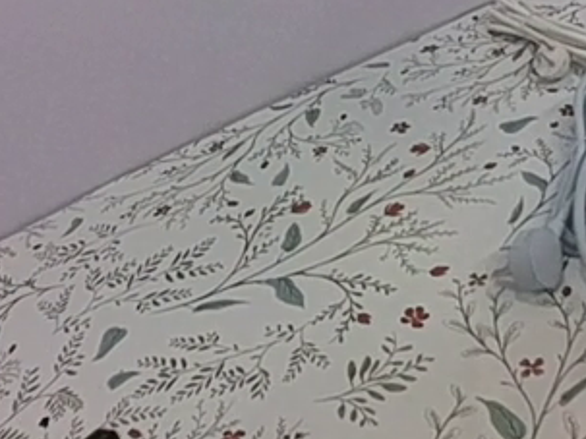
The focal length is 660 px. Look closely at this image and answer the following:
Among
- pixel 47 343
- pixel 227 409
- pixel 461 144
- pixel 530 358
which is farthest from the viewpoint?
pixel 461 144

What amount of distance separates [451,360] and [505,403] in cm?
4.2

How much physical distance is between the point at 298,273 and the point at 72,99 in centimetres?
27.5

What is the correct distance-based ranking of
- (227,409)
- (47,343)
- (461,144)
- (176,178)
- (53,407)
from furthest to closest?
1. (176,178)
2. (461,144)
3. (47,343)
4. (53,407)
5. (227,409)

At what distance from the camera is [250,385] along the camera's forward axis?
0.381 metres

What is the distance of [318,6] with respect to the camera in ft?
2.030

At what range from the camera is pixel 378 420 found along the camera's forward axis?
13.29 inches

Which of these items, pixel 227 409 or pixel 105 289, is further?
pixel 105 289

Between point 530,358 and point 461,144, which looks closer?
point 530,358

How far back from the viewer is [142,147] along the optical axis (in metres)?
0.616

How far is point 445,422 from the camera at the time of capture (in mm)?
324

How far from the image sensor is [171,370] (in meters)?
0.409

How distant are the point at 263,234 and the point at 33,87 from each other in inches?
9.78

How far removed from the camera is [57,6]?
0.520m

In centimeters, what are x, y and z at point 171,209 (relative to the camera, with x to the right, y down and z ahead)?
(-10.3, -0.7, 55.2)

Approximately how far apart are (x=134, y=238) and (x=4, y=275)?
0.423 ft

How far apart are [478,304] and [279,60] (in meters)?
0.349

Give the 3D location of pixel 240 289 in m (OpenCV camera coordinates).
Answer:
(-0.036, 0.048, 0.451)

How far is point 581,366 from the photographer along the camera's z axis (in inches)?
12.57

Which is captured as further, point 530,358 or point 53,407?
point 53,407

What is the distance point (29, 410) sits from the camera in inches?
16.27

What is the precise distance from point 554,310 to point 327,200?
201 millimetres

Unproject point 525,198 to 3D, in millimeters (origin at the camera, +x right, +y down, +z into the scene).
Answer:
(159, -13, 433)
